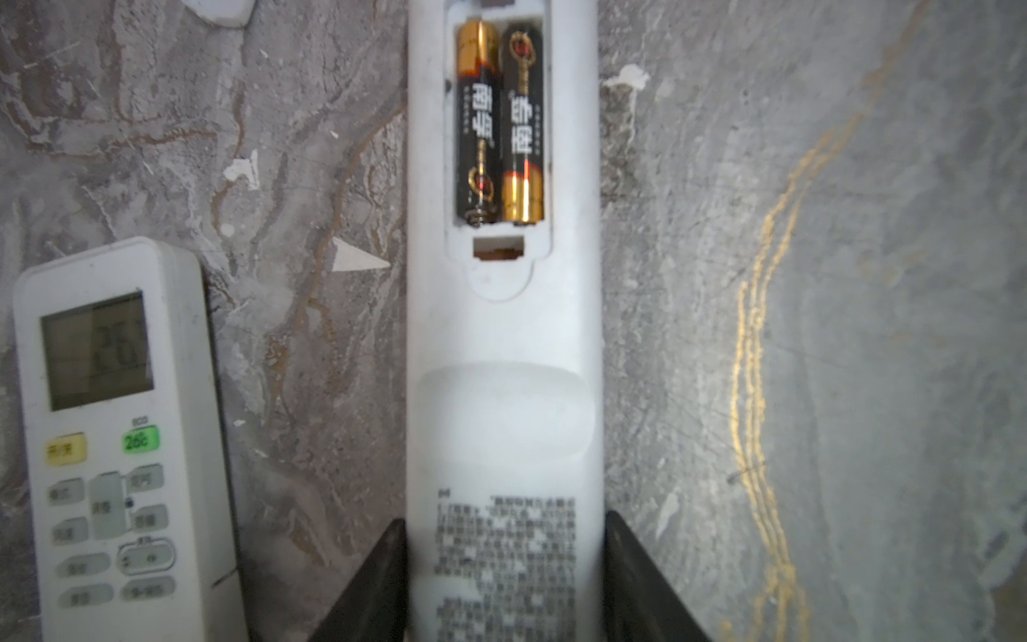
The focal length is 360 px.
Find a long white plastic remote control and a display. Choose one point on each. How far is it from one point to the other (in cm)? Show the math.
Long white plastic remote control: pixel (504, 302), depth ≈ 8.3 cm
Display: pixel (94, 337), depth ≈ 10.5 cm
Gap across the image ≈ 12.0 cm
Depth gap = 10.5 − 8.3 = 2.2 cm
Straight-line distance = √(gap across the image² + depth gap²) = √(12.0² + 2.2²) = 12.2 cm
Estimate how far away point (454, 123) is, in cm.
8.8
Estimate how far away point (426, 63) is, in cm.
8.9
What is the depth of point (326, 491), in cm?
10.9
